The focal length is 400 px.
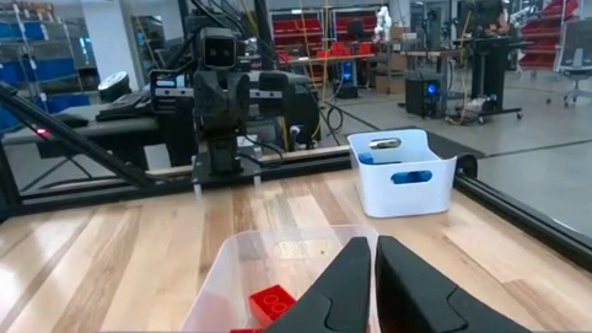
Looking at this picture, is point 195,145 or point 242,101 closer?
point 242,101

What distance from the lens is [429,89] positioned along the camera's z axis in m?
4.83

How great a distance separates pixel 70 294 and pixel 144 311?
0.11 m

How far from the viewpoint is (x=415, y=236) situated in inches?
19.55

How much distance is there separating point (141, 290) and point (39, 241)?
0.25 metres

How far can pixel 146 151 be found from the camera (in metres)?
1.20

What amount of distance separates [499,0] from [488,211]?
4934mm

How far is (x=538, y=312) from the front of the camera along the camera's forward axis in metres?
0.34

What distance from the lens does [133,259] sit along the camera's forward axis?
20.23 inches

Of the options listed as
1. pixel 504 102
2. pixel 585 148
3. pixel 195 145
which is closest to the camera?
pixel 195 145

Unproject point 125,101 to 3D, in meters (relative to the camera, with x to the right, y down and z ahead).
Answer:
(-0.528, -0.202, 1.312)

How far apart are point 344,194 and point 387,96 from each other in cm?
467.2

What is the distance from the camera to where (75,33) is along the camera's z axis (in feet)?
16.20

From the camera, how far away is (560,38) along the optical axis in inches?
193.36

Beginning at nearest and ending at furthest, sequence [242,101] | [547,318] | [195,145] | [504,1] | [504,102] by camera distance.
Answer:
[547,318] < [242,101] < [195,145] < [504,1] < [504,102]

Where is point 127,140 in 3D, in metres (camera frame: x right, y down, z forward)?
(-0.439, -0.066, 1.095)

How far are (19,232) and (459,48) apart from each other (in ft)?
16.17

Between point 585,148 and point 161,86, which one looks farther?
point 585,148

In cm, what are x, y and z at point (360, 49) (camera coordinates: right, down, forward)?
(77.3, -137.0, 470.8)

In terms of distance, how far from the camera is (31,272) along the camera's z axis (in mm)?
510

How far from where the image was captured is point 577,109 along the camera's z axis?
4.80m

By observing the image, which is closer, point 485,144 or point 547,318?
point 547,318

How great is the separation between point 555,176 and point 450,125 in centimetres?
182.5
